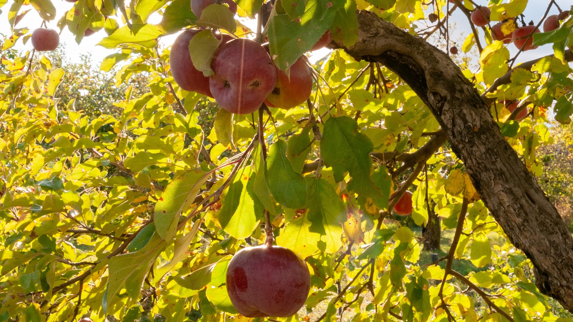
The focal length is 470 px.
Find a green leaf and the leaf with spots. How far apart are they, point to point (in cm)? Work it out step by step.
Green leaf: pixel (349, 155), depth ~ 44.2 cm
Leaf with spots: pixel (176, 202), depth ~ 43.3 cm
Offset in the image plane ~ 16.6 cm
Depth offset = 44.2 - 43.3 = 0.9 cm
Distance = sqrt(offset in the image plane**2 + depth offset**2) = sqrt(16.6**2 + 0.9**2) = 16.6 cm
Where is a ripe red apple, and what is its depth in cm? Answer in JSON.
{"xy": [268, 282], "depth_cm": 44.4}
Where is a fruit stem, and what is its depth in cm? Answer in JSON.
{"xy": [268, 230], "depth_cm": 46.6}
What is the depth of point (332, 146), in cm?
44.5
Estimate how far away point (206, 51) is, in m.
0.379
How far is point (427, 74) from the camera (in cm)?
53.9
